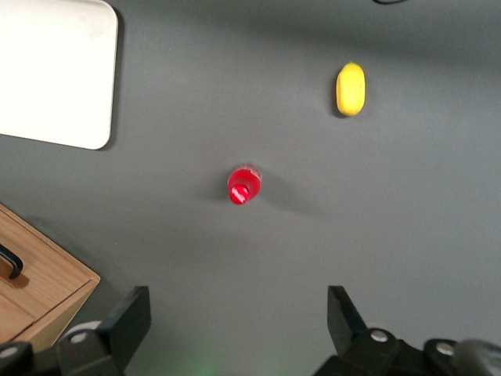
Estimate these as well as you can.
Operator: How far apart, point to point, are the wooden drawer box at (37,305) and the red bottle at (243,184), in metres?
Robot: They're about 0.402 meters apart.
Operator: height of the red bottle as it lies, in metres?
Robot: I'd say 0.186 meters.
